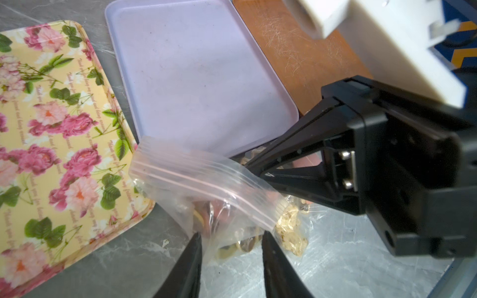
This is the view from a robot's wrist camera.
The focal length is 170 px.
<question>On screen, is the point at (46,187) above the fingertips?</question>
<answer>Yes.</answer>
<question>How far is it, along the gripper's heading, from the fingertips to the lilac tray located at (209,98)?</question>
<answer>Approximately 188 millimeters.</answer>
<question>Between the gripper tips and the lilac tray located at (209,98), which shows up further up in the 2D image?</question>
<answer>The lilac tray located at (209,98).</answer>
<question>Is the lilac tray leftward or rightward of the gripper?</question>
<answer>Left.</answer>
